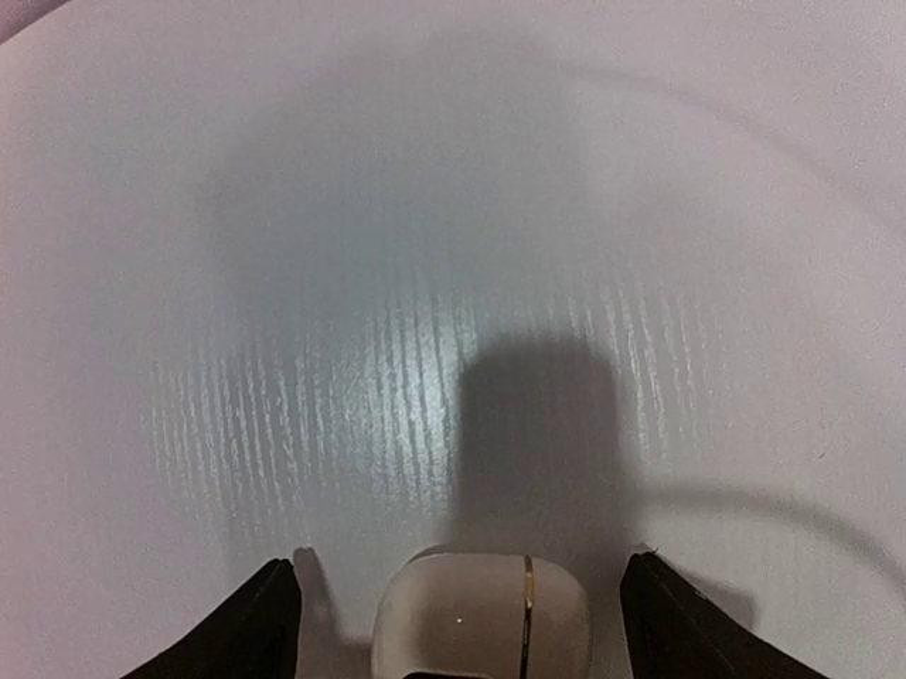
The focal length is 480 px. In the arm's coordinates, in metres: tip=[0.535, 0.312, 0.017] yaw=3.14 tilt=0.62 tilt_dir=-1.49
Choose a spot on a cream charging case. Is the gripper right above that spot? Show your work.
Cream charging case: at (491, 616)
Where the gripper would land: (460, 586)
Gap right in the image ≈ 0.006 m
Gap up in the image ≈ -0.001 m
Image right, in the arm's axes = (cos(yaw), sin(yaw)) = (cos(3.14), sin(3.14)) = (-1.000, 0.002)
Image up, in the arm's axes = (-sin(yaw), cos(yaw)) = (-0.002, -1.000)
Move = gap right × image right + gap up × image up = 0.006 × (-1.000, 0.002) + (-0.001) × (-0.002, -1.000) = (-0.006, 0.001) m
Target = tip + move = (0.535, 0.312) + (-0.006, 0.001) = (0.529, 0.313) m
Distance to move = √((-0.006)² + 0.001²) = 0.006 m
Lined up (within 0.02 m)? 0.006 < 0.02, so yes
